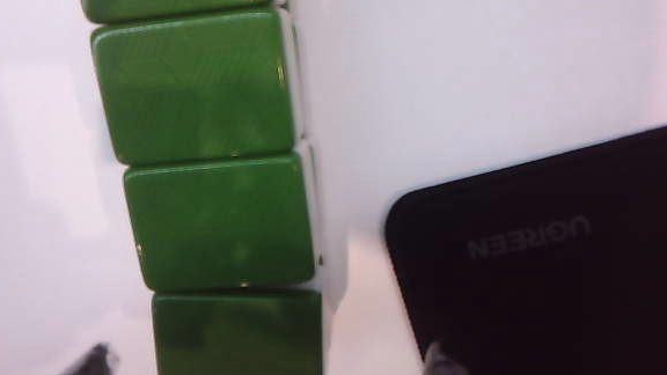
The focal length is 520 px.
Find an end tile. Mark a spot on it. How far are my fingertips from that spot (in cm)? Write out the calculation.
Where the fingertips would meet: at (263, 369), depth ≈ 9.5 cm
End tile: at (237, 348), depth ≈ 13.3 cm
Ahead = object depth - fingertip depth = 13.3 - 9.5 = 3.8 cm
Right of the fingertips ≈ -1.0 cm
Down from the fingertips ≈ 1.0 cm
Total distance = √(ahead² + right² + down²) = √(3.8² + (-1.0)² + 1.0²) = 4.1 cm
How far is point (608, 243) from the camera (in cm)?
15.7
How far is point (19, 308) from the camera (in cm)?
18.9
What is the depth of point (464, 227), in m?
0.160
